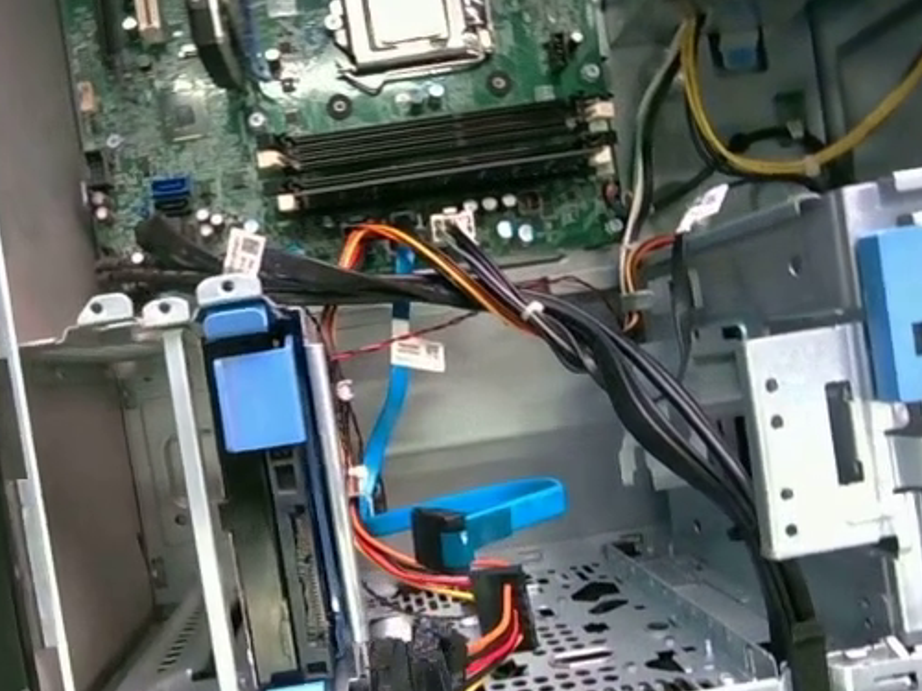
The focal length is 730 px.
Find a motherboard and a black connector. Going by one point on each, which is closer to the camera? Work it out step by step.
Motherboard: pixel (292, 89), depth ≈ 33.3 cm
Black connector: pixel (487, 583), depth ≈ 20.9 cm
Depths: 20.9 < 33.3
Closer to the camera: black connector
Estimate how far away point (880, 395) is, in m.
0.20
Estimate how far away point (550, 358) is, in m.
0.36
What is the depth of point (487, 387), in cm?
36.0
